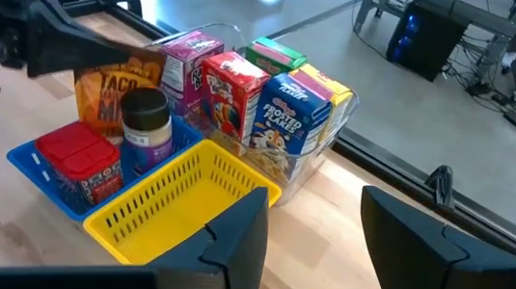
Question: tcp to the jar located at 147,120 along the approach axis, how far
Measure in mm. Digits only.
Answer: 194

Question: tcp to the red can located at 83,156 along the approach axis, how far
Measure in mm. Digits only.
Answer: 165

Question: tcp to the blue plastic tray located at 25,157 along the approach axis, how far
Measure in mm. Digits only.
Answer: 186

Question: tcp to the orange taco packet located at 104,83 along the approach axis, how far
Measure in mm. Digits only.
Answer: 212

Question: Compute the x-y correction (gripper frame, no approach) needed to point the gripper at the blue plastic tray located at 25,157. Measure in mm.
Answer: 272 to the left, 59 down

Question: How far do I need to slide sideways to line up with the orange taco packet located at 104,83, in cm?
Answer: 19.5 to the left

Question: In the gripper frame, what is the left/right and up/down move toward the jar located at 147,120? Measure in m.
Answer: 0.150 to the left, 0.024 down

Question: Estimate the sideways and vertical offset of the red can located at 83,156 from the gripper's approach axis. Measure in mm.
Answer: 200 to the left, 49 down

